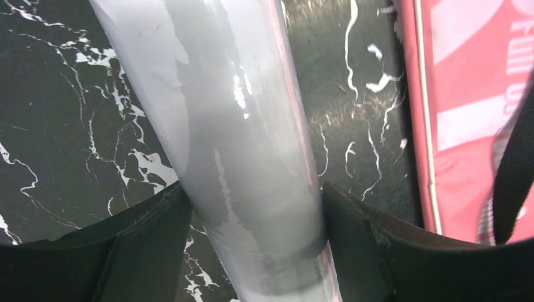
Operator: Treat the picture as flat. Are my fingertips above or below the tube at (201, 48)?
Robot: Below.
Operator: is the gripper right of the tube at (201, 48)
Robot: Yes.
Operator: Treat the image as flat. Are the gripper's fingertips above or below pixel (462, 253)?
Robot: Above.
